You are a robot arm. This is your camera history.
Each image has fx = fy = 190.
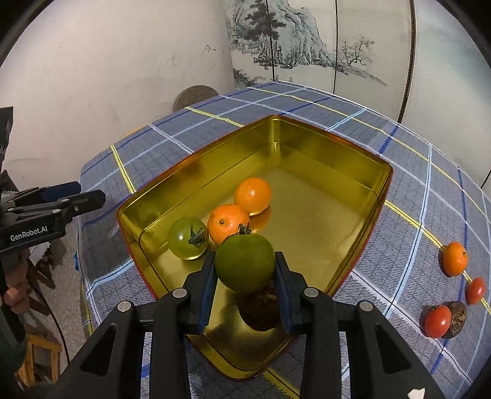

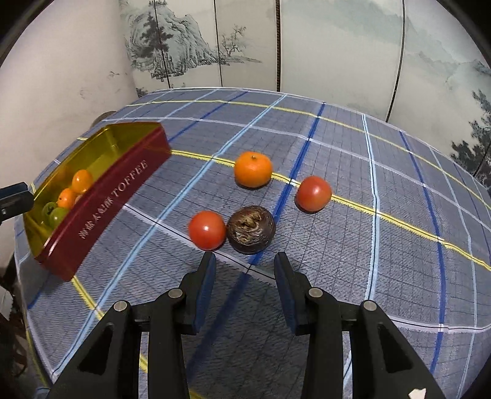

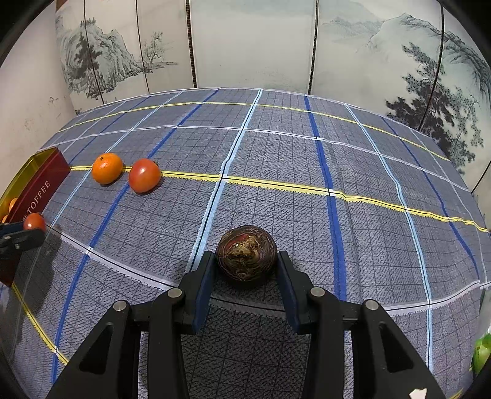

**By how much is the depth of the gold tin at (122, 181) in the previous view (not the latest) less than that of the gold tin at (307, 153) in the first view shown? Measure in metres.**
0.058 metres

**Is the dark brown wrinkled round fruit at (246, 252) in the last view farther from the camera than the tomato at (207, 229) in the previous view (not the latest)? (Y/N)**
N

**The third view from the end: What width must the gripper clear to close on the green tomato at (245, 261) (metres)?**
approximately 0.034 metres

